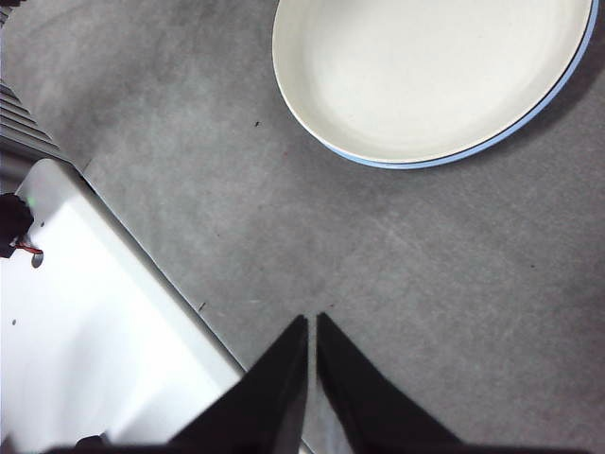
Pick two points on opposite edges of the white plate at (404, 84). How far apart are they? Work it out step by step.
Real size ≈ 18.7 cm
Edges: (278, 84), (563, 84)
Size in pixels = 563 − 278 = 285 px
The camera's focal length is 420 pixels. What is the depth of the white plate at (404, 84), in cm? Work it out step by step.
Depth = focal length × real size / size in pixels = 420 × 18.7 / 285 = 27.6 cm
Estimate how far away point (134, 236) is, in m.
0.396
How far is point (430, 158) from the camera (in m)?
0.264
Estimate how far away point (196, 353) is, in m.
0.336
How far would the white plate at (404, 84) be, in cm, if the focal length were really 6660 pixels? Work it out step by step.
Depth = focal length × real size / size in pixels = 6660 × 18.7 / 285 = 437.0 cm
